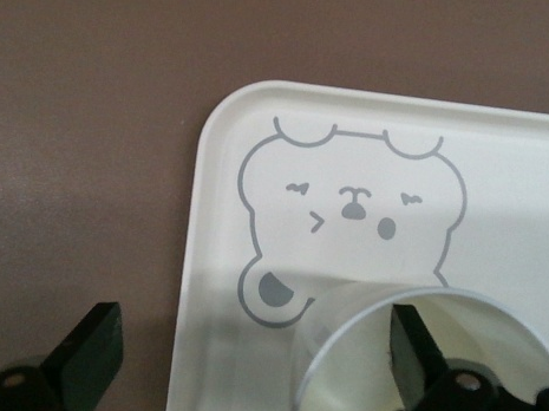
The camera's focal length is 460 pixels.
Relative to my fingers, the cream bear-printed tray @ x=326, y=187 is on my right.
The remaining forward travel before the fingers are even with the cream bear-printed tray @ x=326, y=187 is 4.2 cm.
